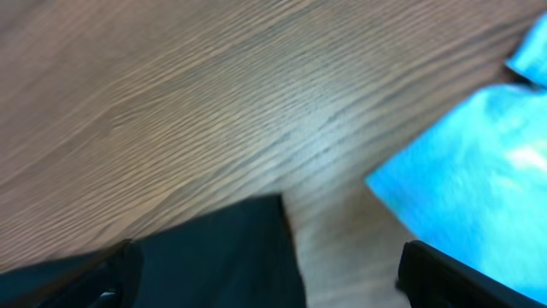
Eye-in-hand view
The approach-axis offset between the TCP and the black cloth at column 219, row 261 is 10.2 cm.
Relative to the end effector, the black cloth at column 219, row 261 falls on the left.
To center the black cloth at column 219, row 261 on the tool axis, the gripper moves 4.4 cm to the left and 10.9 cm down.
